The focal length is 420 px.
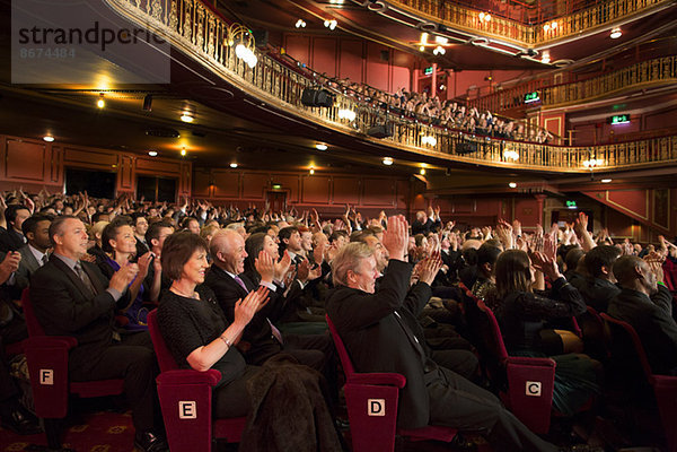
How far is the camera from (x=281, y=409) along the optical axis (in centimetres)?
162

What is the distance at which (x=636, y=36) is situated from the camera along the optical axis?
12680mm

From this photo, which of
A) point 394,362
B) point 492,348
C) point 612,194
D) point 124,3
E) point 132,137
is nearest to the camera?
point 394,362

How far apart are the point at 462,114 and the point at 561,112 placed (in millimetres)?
4259

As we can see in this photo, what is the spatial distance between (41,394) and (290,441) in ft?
4.53

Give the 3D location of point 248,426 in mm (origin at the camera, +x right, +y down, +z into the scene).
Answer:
(-347, 775, 1611)

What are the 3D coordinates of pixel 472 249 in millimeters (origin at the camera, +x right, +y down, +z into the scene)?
(1288, 223, 4012)

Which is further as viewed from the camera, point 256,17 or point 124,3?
point 256,17

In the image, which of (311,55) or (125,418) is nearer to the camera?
(125,418)

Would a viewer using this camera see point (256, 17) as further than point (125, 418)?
Yes

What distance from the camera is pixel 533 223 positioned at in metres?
14.1

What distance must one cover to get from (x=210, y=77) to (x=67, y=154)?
8.85 meters

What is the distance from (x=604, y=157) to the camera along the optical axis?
1241 centimetres

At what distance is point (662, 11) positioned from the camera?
11.2m

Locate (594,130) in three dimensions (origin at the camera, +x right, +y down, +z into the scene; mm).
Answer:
(8812, -3287, 14359)

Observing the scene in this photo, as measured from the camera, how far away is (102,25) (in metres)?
4.19

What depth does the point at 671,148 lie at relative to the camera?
35.8ft

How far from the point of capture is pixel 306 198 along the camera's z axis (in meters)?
15.4

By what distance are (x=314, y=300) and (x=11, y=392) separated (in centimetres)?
235

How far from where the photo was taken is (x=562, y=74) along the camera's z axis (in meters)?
14.9

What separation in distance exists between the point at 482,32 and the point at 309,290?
12154 mm

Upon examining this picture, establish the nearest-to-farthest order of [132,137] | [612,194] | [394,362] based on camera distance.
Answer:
1. [394,362]
2. [132,137]
3. [612,194]

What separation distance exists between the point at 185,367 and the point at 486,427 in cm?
133
